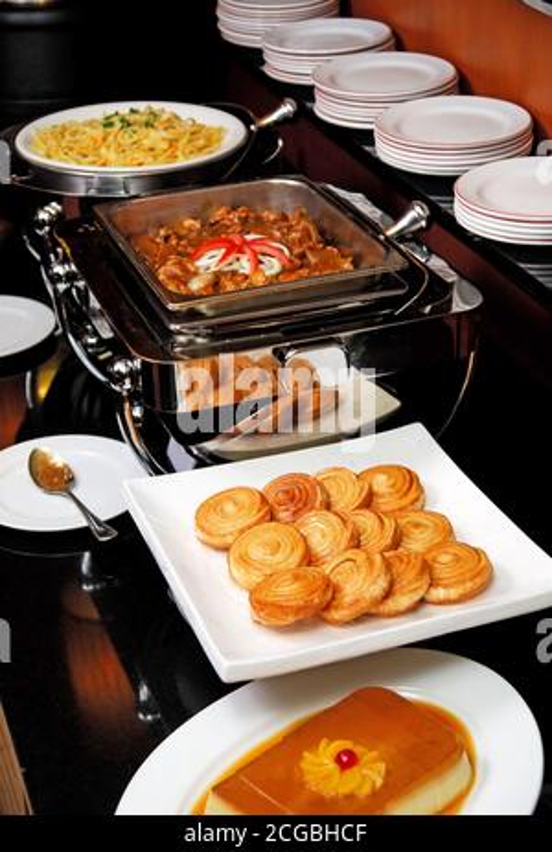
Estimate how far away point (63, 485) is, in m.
2.993
